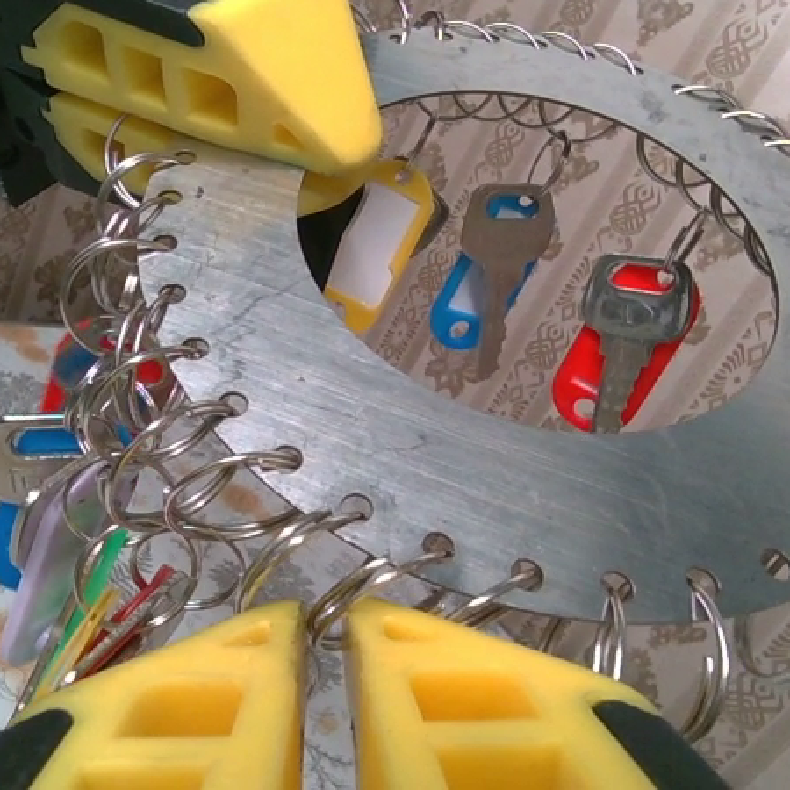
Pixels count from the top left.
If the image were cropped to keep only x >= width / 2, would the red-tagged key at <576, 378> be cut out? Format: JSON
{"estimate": "no"}
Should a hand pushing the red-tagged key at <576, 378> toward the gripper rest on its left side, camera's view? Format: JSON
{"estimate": "no"}
